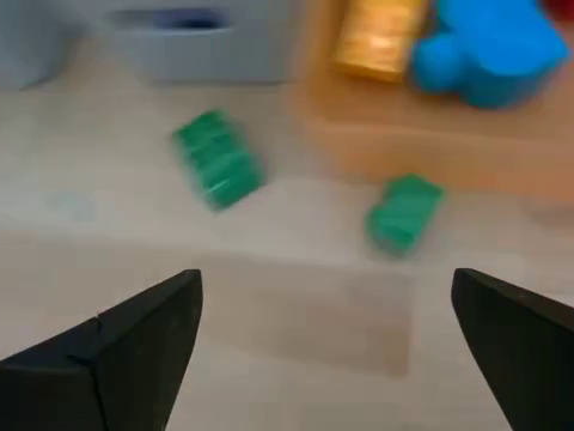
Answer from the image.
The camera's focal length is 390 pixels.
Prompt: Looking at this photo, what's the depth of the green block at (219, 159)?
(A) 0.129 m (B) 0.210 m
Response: B

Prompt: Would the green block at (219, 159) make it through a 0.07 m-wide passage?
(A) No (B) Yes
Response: B

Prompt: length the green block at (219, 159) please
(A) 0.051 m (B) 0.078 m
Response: A

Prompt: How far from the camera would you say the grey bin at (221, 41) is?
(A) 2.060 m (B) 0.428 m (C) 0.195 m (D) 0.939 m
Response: C

